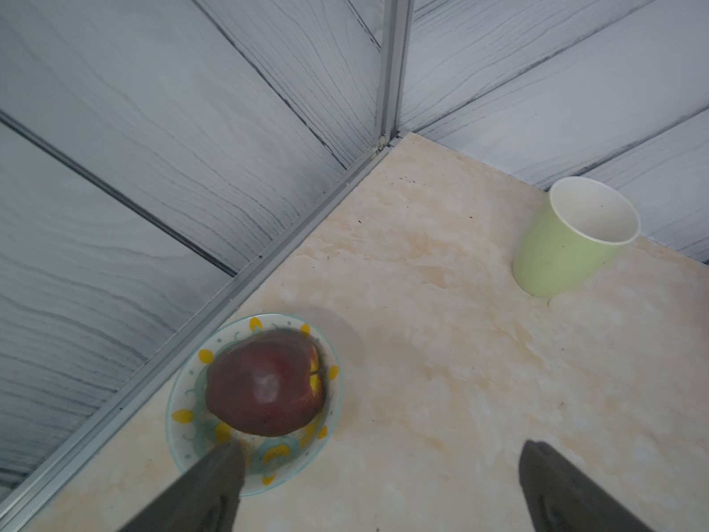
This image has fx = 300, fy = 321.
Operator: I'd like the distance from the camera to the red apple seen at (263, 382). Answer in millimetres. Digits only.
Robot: 195
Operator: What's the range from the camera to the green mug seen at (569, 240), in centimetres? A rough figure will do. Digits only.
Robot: 24
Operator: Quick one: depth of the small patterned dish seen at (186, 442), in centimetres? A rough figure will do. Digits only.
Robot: 20
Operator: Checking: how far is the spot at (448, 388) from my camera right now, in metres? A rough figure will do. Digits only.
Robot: 0.26
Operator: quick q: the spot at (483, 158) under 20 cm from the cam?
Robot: No.
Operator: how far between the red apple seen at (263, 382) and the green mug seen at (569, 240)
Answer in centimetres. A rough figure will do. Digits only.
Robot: 26
